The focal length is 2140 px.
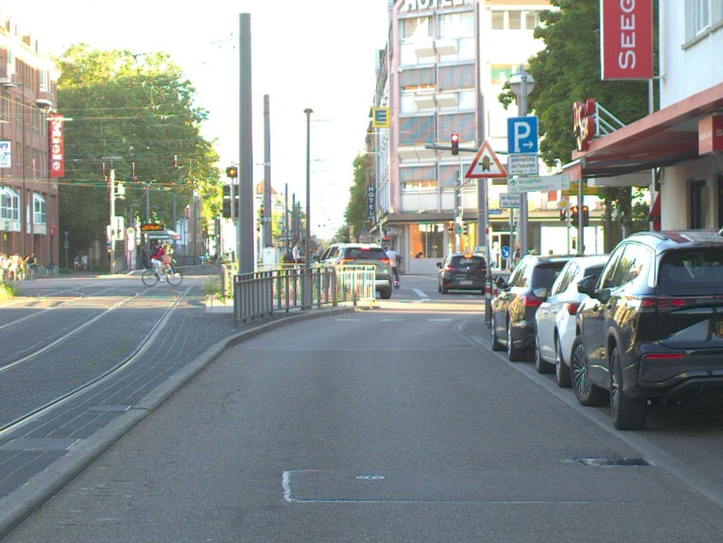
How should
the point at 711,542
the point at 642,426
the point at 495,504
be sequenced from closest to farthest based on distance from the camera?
1. the point at 711,542
2. the point at 495,504
3. the point at 642,426

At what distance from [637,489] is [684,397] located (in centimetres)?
335

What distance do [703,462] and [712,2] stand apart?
86.9ft

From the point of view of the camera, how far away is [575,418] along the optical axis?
20.0 m

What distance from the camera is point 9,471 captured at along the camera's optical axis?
14.2 metres

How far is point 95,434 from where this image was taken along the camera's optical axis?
1700 cm

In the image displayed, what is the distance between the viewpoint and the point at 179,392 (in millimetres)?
22146

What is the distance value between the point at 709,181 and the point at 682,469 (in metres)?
26.2

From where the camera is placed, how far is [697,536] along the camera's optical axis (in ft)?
38.2

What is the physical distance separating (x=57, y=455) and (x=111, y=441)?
122 centimetres

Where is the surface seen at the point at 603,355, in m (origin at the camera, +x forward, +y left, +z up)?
(20.44, -2.31, -0.80)

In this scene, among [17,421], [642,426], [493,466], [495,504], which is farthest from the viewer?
[17,421]

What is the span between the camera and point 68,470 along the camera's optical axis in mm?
14208

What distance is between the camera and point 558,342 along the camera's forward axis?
1030 inches

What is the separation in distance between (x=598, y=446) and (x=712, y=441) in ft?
3.08

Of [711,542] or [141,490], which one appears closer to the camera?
[711,542]

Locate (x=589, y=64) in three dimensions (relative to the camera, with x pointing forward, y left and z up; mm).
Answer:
(64890, -6903, 6227)

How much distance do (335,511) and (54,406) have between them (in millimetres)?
7888

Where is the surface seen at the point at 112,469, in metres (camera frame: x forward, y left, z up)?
(14.98, 1.74, -1.37)

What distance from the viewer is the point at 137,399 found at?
2110 centimetres

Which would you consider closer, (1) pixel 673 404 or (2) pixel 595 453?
(2) pixel 595 453

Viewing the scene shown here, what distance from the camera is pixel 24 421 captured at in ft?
60.5

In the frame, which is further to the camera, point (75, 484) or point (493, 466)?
point (493, 466)
